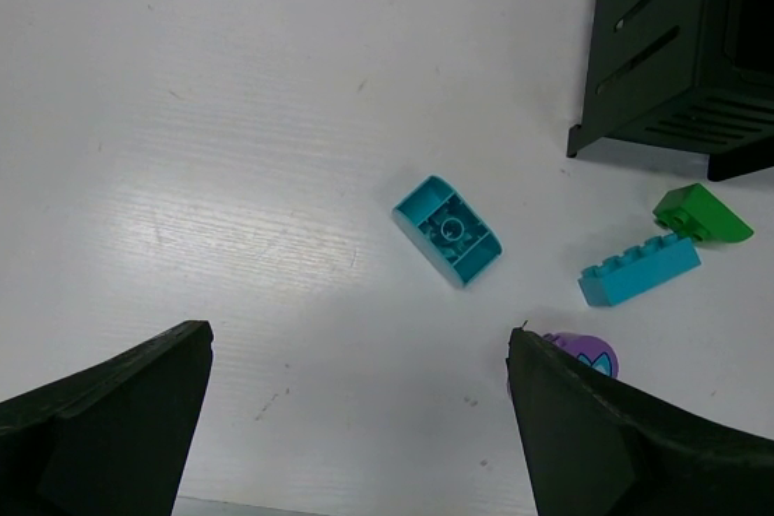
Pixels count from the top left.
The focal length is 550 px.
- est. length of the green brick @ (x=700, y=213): 45 mm
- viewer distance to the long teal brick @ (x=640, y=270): 330 mm
